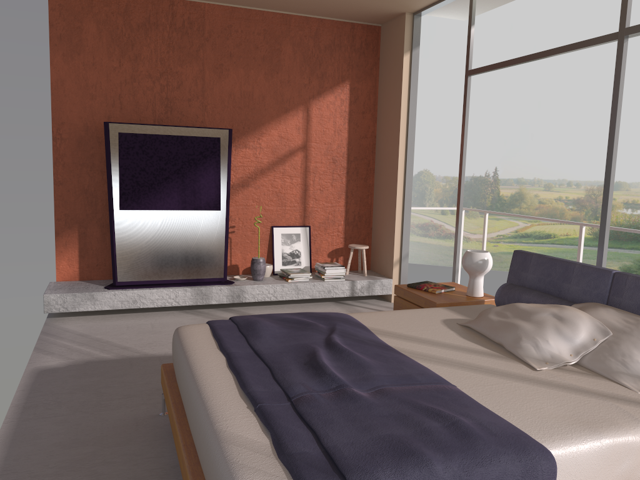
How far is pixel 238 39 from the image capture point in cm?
589

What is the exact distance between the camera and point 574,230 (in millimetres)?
21109

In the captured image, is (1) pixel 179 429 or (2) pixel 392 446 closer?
(2) pixel 392 446

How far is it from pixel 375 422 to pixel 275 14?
513 centimetres

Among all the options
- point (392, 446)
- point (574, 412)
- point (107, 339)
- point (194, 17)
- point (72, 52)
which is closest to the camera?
point (392, 446)

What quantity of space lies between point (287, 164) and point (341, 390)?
4.35 meters

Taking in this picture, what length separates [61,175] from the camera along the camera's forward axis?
5464 mm

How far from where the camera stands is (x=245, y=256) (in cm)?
622

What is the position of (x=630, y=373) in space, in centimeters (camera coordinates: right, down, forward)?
(140, 60, 249)

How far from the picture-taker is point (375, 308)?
6003 mm

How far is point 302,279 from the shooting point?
5.97m

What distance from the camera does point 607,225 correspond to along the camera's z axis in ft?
12.0

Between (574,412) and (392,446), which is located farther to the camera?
(574,412)

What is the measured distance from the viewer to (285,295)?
5830mm

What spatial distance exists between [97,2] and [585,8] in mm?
19929

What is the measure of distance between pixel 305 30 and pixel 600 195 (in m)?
18.0

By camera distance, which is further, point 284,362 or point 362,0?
point 362,0

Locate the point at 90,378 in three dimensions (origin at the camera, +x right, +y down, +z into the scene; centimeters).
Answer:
(-158, 95, 381)

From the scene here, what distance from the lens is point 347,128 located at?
6449mm

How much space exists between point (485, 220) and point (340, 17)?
109 inches

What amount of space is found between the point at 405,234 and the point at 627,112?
17.8 meters

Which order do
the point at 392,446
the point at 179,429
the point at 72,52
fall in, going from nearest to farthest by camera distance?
1. the point at 392,446
2. the point at 179,429
3. the point at 72,52

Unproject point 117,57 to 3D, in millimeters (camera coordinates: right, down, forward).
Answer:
(-2012, -1808, 5500)
